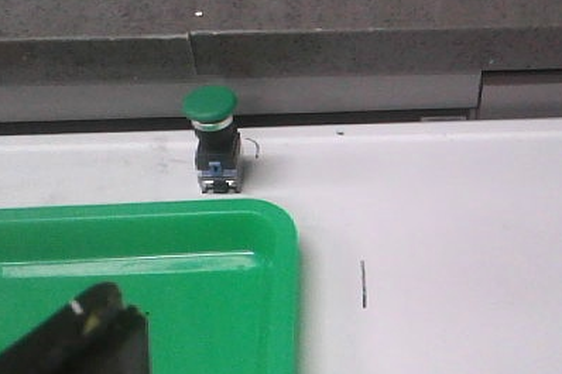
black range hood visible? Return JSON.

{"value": false}

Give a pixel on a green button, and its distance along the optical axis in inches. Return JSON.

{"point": [213, 140], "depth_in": 19}

